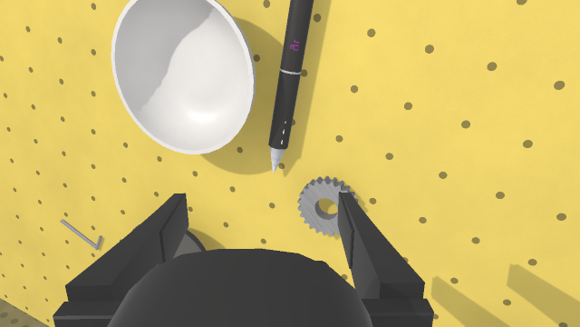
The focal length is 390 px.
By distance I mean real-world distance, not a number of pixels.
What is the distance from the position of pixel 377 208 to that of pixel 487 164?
2.88 inches

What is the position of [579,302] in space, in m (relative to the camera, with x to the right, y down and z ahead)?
(0.177, 0.085, 0.239)

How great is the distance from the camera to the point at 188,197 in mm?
324

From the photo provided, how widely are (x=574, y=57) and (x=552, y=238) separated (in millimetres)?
104

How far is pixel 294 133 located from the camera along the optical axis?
0.27 m

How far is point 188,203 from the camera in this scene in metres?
0.33

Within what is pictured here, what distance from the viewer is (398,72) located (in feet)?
0.76

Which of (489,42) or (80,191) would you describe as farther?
(80,191)

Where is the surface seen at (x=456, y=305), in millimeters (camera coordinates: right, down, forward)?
(115, 98, 270)

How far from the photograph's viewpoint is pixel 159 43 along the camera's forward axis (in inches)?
10.82

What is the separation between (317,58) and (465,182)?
0.12 meters

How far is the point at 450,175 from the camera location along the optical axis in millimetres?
241

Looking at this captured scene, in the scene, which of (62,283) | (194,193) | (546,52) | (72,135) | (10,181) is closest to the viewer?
(546,52)

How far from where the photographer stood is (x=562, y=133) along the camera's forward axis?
0.695ft

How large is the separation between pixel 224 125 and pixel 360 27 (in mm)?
111

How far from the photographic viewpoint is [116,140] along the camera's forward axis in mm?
331

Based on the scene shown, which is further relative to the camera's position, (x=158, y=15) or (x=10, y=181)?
(x=10, y=181)
